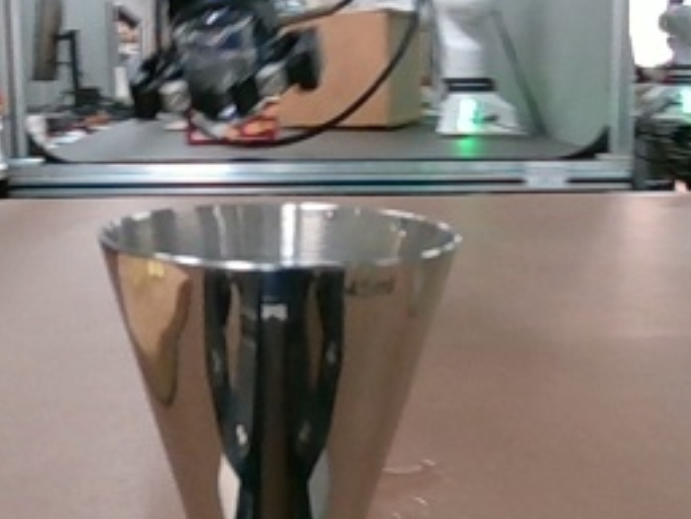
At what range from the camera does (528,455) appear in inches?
18.01

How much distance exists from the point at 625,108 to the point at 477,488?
1.73 metres

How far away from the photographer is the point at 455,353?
62.7 cm

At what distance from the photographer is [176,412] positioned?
12.2 centimetres

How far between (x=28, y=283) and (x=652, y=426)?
53.8cm

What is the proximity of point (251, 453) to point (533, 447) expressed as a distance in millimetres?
368

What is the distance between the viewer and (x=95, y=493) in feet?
1.38

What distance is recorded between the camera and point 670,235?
1.08 m

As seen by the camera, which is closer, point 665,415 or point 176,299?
point 176,299

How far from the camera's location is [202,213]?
5.87 inches

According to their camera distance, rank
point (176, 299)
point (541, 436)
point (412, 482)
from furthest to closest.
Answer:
point (541, 436) → point (412, 482) → point (176, 299)

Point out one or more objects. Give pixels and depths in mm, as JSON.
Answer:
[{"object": "jigger", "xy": [275, 367], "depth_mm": 114}]

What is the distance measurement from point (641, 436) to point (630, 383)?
0.09 m

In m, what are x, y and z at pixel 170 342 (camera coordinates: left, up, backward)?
(0.020, -0.009, -0.118)

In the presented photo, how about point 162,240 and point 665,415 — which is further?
point 665,415

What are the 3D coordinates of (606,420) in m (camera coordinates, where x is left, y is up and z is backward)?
(-0.125, -0.077, -0.501)

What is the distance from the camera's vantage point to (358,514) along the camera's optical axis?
0.13 meters

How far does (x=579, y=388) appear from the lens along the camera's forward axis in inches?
21.89
